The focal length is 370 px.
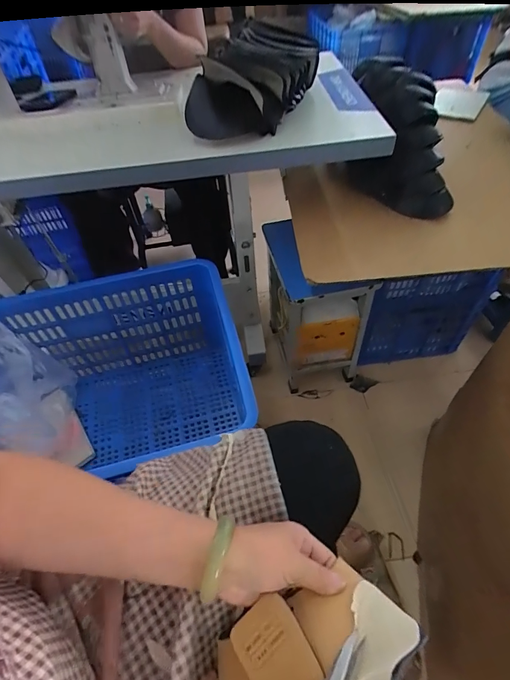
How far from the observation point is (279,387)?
1243 millimetres

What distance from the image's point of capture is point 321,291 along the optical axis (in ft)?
2.876

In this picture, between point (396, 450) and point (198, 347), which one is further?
point (396, 450)

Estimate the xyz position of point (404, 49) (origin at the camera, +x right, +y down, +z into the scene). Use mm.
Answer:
(705, -1375, 1767)

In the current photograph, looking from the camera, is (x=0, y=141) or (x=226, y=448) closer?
(x=226, y=448)

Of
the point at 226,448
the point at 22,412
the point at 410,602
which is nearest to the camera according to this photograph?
the point at 226,448

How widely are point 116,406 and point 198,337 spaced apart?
0.254 meters

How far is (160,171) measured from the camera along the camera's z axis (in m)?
0.730

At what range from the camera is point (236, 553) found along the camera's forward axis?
29.8 centimetres

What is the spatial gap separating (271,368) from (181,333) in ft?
1.498

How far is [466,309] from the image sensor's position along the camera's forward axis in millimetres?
1109

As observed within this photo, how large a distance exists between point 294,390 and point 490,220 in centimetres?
70.4

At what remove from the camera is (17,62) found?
4.869 ft

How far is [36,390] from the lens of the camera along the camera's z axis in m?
0.878

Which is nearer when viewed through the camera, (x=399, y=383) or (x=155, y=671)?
(x=155, y=671)

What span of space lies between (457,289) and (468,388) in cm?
31.0

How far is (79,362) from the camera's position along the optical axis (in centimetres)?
89.6

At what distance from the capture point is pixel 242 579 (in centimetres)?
29.5

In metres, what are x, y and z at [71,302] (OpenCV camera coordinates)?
(-0.379, -0.077, 0.772)

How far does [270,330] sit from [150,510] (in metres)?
1.088

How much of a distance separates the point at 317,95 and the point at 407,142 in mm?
240

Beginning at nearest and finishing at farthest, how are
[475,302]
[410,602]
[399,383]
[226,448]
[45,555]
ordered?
[45,555]
[226,448]
[410,602]
[475,302]
[399,383]

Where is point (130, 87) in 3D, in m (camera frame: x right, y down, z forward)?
(-0.325, -0.658, 0.975)
